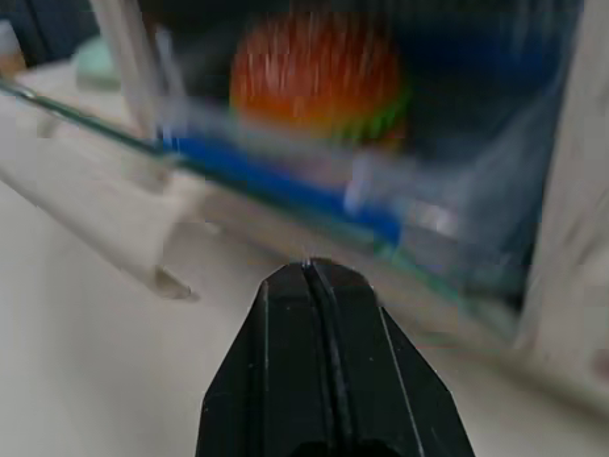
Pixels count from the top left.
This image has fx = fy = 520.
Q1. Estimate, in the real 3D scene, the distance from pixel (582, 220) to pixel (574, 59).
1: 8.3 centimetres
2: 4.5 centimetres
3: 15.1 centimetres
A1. 2

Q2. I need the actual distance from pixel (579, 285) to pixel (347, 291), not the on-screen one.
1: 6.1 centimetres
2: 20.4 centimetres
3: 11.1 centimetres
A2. 3

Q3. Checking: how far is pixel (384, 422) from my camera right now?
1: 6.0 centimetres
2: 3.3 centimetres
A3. 1

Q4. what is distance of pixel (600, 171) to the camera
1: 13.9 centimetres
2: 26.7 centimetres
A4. 1

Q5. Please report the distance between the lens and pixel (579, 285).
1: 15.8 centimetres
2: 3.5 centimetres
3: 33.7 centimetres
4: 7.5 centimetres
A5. 1

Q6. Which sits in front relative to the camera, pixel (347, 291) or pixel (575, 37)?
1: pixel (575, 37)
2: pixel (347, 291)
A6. 2

